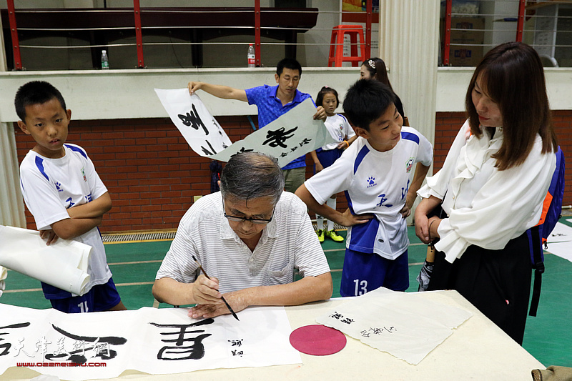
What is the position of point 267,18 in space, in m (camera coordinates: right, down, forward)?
(-0.27, -2.42, 5.98)

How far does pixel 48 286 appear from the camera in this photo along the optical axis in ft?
7.08

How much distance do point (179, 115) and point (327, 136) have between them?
3.65 feet

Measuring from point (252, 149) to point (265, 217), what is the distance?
1.67m

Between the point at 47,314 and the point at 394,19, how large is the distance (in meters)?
4.52

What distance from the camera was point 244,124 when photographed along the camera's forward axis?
5070 mm

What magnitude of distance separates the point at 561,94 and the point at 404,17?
234 centimetres

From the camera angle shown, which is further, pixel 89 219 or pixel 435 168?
pixel 435 168

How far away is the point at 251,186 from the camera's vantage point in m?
1.43

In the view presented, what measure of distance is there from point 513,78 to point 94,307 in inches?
91.9

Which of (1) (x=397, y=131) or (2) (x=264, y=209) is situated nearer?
(2) (x=264, y=209)

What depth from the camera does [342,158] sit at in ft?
7.09

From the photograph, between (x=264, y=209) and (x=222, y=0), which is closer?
(x=264, y=209)

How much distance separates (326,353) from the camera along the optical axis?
1301 mm

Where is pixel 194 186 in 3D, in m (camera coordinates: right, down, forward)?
(-1.11, -0.04, 5.18)

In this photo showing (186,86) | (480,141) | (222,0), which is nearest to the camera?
(480,141)

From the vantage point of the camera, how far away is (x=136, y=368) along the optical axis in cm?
123

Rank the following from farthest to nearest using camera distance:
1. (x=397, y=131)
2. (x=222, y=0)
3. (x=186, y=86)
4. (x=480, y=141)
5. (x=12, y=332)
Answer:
(x=222, y=0), (x=186, y=86), (x=397, y=131), (x=480, y=141), (x=12, y=332)

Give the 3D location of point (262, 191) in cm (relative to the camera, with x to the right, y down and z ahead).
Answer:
(-8, 0, 144)

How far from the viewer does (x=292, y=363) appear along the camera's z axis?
4.12ft

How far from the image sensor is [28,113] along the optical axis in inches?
84.0

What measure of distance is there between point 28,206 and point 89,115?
2.83 metres

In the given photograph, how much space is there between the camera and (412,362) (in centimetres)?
125
